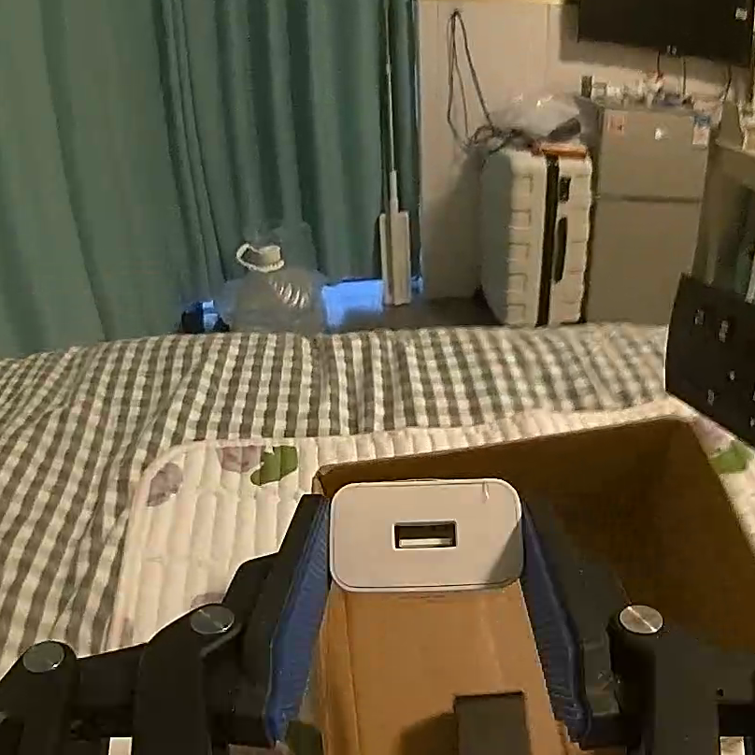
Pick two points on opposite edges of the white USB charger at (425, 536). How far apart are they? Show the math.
True size ≈ 2.4 cm
Endpoints: (424, 480), (427, 592)
Apparent size = √((427 - 424)² + (592 - 480)²) = 112 px
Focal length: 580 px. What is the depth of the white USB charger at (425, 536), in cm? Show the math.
Distance = focal length · true size / apparent size = 580 · 2.4 / 112 = 12.4 cm
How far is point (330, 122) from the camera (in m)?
1.965
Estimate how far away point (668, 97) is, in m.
1.638
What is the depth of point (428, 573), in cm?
11.2
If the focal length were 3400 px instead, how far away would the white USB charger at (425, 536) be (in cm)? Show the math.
Distance = focal length · true size / apparent size = 3400 · 2.4 / 112 = 72.9 cm
